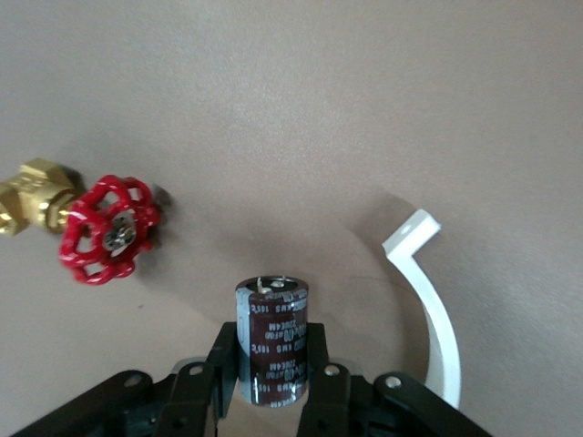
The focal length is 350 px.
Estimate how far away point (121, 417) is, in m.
0.101
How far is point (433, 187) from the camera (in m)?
0.169
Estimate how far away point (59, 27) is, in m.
0.178
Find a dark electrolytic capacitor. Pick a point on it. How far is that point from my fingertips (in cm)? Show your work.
Where the fingertips would meet: pixel (272, 355), depth: about 16.4 cm
Dark electrolytic capacitor: pixel (271, 302), depth: about 13.5 cm
Ahead = object depth - fingertip depth = 13.5 - 16.4 = -2.9 cm
Right of the fingertips: about 0.2 cm
Down from the fingertips: about -3.2 cm
Total distance = sqrt(ahead^2 + right^2 + down^2) = sqrt((-2.9)^2 + 0.2^2 + (-3.2)^2) = 4.3 cm
